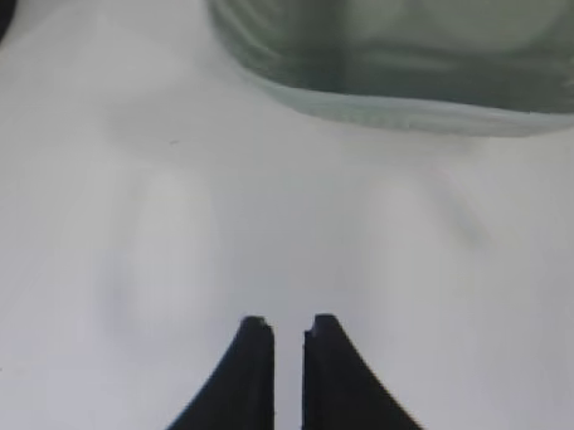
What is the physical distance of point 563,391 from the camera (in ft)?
0.846

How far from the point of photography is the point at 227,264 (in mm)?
282

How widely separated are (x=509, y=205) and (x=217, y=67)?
5.70 inches

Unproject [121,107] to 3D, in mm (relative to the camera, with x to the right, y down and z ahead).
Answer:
(-78, -51, 293)

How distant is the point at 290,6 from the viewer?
0.271m

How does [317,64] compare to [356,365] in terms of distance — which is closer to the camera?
[356,365]

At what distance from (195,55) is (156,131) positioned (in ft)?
0.131

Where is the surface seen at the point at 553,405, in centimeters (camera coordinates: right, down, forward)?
(11.0, 7.9, 25.8)

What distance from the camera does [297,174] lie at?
0.914 ft

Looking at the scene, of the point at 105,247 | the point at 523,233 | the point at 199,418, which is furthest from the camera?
the point at 105,247

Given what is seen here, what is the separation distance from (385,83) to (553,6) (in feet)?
0.249

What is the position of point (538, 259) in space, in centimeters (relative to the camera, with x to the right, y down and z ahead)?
(10.6, 1.9, 26.2)

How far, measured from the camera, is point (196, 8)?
289 mm

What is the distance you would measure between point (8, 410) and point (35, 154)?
121 millimetres

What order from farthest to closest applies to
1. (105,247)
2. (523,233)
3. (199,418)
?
1. (105,247)
2. (523,233)
3. (199,418)

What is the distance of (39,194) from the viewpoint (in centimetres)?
29.7

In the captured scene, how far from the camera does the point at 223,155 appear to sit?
0.933 ft

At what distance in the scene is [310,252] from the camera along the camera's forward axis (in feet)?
0.906

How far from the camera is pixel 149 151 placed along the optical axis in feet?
0.950

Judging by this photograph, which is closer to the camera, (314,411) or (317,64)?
(314,411)

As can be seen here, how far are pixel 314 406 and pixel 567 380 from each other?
0.199 metres

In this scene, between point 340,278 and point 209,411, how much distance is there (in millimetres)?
193

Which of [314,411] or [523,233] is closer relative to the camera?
[314,411]
